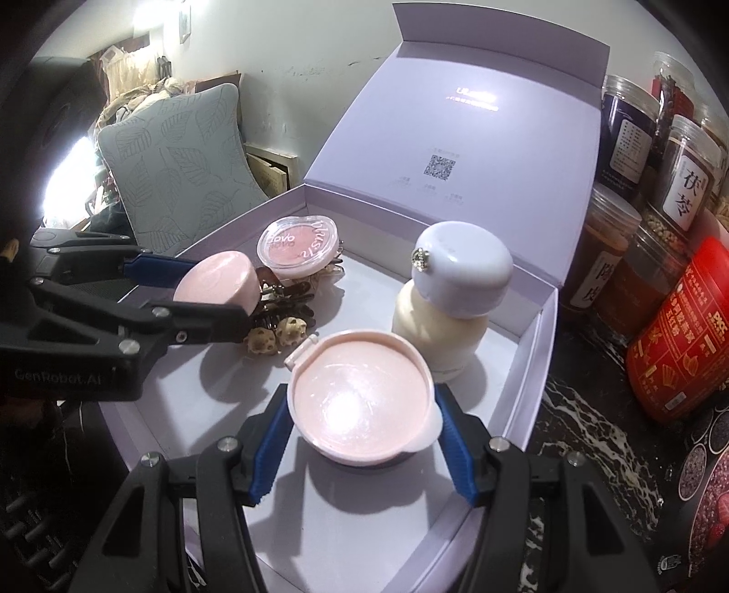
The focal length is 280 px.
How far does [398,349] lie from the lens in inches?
4.80

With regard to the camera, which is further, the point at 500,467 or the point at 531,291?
the point at 531,291

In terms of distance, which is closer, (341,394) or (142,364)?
(142,364)

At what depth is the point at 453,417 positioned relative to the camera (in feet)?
0.304

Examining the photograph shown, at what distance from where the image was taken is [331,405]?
0.344 ft

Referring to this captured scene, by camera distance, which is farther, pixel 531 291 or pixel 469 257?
pixel 531 291

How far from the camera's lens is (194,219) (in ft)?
2.123

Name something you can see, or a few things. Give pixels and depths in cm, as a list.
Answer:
- pale pink hinged compact (362, 402): 10.6 cm

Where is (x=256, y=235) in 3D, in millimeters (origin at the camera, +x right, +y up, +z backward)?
(-87, 66, -213)

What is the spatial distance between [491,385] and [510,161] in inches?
6.26

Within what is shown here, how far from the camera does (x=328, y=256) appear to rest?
174 mm

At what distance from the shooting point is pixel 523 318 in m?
0.179

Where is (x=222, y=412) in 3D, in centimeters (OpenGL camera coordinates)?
(-8.6, -5.9, -14.9)

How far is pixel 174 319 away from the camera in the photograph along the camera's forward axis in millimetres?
96

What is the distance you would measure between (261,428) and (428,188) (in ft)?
0.599

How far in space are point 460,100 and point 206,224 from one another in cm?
73.1

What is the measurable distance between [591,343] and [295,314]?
0.255 meters

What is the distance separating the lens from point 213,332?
113mm
